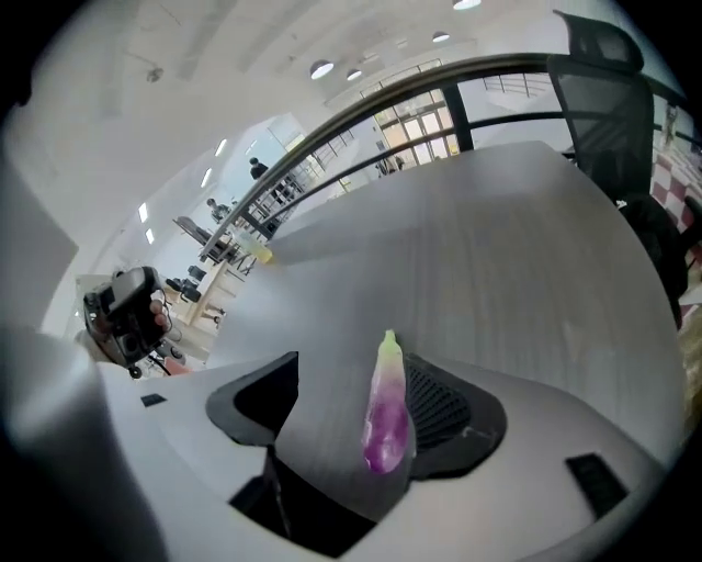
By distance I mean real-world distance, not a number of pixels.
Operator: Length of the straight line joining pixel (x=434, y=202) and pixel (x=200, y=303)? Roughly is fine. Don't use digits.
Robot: one hundred ninety-six centimetres
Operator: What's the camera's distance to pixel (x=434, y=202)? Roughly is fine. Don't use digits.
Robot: thirty-two centimetres
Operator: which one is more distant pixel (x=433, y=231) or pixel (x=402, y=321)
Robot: pixel (x=433, y=231)
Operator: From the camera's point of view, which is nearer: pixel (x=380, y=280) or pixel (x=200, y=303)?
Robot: pixel (x=380, y=280)
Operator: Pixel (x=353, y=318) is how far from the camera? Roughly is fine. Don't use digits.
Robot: twenty-seven centimetres
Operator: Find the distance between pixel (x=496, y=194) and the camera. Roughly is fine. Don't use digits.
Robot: twenty-four centimetres
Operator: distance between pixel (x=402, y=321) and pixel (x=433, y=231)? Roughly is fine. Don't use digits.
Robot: eighteen centimetres
